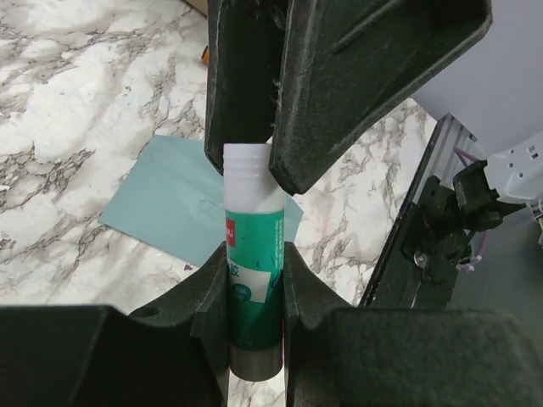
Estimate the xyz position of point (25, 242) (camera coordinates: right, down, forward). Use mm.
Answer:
(-240, 33, 316)

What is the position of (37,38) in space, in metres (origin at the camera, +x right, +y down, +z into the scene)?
(-0.288, -0.206, 0.401)

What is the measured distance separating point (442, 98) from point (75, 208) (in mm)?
733

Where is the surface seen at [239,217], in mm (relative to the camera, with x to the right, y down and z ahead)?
(-11, 3, 103)

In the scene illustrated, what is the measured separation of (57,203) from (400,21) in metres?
0.361

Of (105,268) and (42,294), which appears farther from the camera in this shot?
(105,268)

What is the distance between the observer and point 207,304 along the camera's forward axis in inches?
3.21

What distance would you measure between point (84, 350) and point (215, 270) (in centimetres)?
7.2

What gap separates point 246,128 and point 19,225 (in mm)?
315

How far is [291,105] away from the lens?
80 mm

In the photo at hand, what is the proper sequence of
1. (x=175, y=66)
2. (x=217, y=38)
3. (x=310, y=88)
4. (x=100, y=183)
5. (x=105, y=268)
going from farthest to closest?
(x=175, y=66), (x=100, y=183), (x=105, y=268), (x=217, y=38), (x=310, y=88)

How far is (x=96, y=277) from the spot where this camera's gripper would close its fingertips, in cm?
25.5

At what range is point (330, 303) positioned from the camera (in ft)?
0.262

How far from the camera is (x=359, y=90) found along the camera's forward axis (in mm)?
91

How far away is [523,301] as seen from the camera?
1.984ft

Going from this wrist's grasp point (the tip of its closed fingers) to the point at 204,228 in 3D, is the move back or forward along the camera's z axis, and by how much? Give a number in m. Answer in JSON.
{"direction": "forward", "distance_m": 0.249}

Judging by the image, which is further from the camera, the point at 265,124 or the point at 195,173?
the point at 195,173

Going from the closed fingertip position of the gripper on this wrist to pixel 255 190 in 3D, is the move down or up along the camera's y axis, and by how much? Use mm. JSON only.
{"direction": "up", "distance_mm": 24}

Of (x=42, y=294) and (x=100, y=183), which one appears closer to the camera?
(x=42, y=294)

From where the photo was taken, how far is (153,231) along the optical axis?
371 mm

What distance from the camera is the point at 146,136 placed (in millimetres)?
414

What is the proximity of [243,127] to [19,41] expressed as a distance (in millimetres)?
432

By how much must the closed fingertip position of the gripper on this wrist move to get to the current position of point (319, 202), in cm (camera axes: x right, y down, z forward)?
(7.3, -2.7, 34.4)

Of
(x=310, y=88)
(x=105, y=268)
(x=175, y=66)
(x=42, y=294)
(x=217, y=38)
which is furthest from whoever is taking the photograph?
(x=175, y=66)

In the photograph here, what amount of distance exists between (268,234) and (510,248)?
0.723 meters

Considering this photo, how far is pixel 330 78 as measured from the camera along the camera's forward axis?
0.276ft

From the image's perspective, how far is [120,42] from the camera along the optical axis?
0.450 metres
